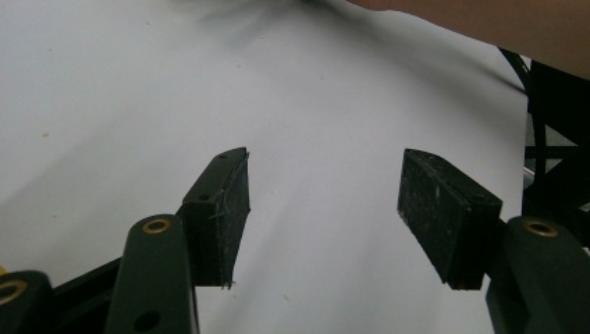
Question: Identify the one closer to the camera: point (447, 149) or point (338, 288).
Answer: Point (338, 288).

Question: point (490, 28) or point (503, 302) nearer to camera
Answer: Point (503, 302).

Question: I'd like to know which is nearer the camera: point (518, 187) or point (427, 241).
Answer: Point (427, 241).

Question: What is the depth value of point (405, 22)? Roughly is fine.
Answer: Around 33 cm.

Question: Find the real distance, not the image one, between point (338, 288) and point (405, 22). Roughly is fine.
Answer: Around 30 cm.

